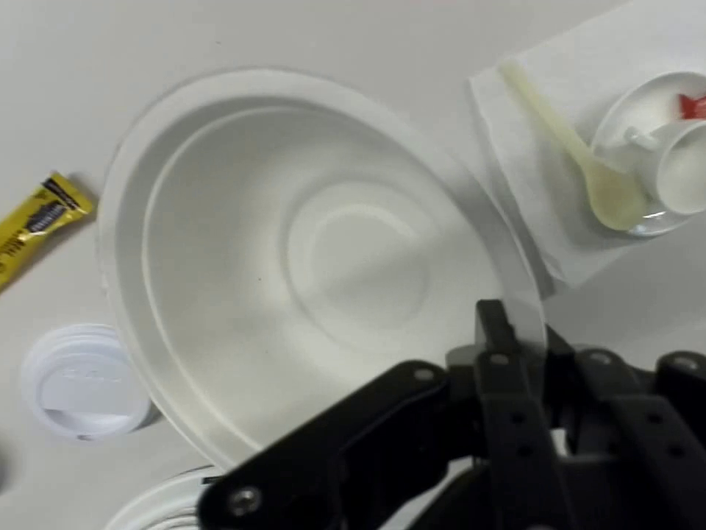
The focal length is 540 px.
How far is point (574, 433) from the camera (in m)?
0.116
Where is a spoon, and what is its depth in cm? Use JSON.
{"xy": [613, 190], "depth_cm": 38.6}
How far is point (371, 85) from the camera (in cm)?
34.5
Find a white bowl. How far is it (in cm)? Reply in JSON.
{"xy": [309, 245], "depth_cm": 20.7}
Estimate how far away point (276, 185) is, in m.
0.189
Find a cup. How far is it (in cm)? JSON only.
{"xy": [689, 163], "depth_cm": 36.9}
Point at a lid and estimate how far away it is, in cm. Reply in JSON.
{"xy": [87, 400], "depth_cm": 37.3}
